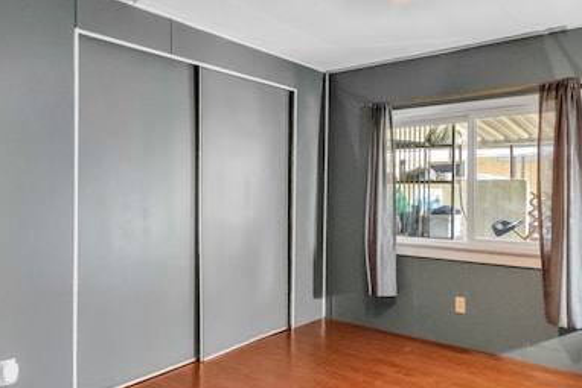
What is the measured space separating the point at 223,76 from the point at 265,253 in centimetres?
147

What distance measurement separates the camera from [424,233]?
381cm

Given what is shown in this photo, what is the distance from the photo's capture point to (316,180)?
14.1ft

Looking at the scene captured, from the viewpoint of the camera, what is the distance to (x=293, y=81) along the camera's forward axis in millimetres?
4042

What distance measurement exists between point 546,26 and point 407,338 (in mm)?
2578

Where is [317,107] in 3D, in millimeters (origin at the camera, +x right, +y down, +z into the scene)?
(263, -820, 4308)

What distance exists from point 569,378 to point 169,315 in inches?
107

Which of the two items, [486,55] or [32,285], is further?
[486,55]

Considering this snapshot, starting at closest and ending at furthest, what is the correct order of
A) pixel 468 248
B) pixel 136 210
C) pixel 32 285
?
pixel 32 285, pixel 136 210, pixel 468 248

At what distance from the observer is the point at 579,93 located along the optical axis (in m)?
2.91

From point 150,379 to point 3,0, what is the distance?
2.31 m

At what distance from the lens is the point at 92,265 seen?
269 centimetres

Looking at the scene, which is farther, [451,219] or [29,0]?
[451,219]

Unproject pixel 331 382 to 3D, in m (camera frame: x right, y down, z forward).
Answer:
(0.27, 1.23, 2.92)

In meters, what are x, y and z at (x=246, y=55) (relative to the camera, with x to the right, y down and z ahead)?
(-0.34, -1.09, 3.60)

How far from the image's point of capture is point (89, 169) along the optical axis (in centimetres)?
269

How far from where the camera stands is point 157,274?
3.06m

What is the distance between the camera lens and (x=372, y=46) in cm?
354

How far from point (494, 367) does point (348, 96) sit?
259cm

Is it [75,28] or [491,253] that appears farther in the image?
[491,253]

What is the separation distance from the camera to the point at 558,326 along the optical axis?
298 cm

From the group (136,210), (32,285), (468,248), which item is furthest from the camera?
(468,248)

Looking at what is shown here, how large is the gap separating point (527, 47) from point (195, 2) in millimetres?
2315
